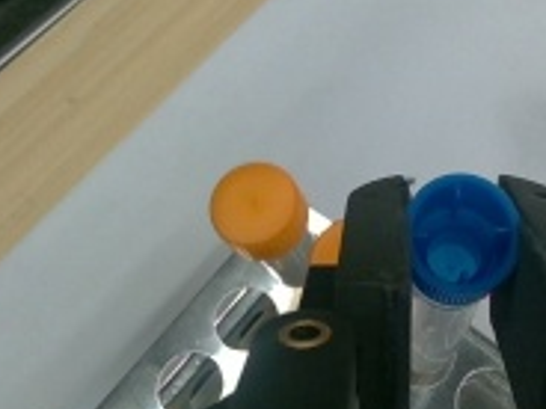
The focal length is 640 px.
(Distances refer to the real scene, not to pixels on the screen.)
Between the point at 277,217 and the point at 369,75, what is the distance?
17.1cm

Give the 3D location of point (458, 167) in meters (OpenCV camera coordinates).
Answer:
(0.082, -0.016, 0.274)

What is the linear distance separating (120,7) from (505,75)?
21.3 centimetres

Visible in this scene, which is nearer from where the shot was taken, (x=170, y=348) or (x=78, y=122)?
(x=170, y=348)

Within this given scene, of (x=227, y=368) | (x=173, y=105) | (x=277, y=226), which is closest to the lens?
(x=277, y=226)

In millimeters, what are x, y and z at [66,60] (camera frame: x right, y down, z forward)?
(-106, -76, 361)

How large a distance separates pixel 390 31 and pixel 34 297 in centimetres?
19.8

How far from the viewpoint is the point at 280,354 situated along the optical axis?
0.070m

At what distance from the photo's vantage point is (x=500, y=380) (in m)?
0.171

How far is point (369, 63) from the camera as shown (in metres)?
0.302

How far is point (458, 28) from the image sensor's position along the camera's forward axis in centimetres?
30.0

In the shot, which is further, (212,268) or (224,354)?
(212,268)

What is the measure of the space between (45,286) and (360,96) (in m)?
0.158

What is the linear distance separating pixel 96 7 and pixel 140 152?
0.371 ft

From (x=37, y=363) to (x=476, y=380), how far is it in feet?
0.598

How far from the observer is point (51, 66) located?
36.1 centimetres

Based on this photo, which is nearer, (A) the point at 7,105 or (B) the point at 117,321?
(B) the point at 117,321

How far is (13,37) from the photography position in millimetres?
1234

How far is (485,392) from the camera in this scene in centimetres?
17.1

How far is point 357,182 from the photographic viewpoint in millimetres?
280

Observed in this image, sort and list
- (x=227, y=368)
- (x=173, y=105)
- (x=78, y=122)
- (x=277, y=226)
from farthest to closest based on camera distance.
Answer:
1. (x=78, y=122)
2. (x=173, y=105)
3. (x=227, y=368)
4. (x=277, y=226)

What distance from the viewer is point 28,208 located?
33.0 cm

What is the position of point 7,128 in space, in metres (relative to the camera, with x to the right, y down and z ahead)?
(-0.131, -0.038, 0.350)
